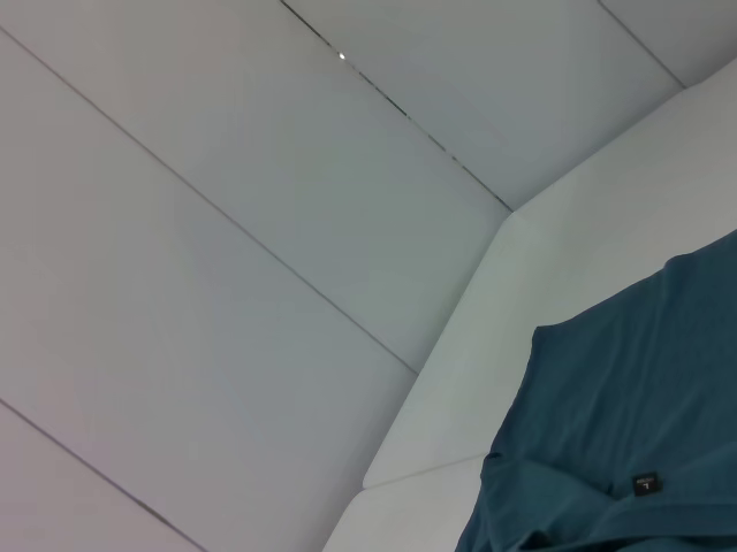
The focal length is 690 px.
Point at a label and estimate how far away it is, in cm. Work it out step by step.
Position in the image: (648, 484)
Endpoints: (634, 487), (660, 480)
Apparent size = √((660 - 634)² + (487 - 480)²) = 27 px
True size ≈ 1.7 cm
Depth = focal length · true size / apparent size = 690 · 1.7 / 27 = 43.4 cm
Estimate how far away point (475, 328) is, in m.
1.012
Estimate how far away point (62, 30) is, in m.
1.019
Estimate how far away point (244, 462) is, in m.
0.934
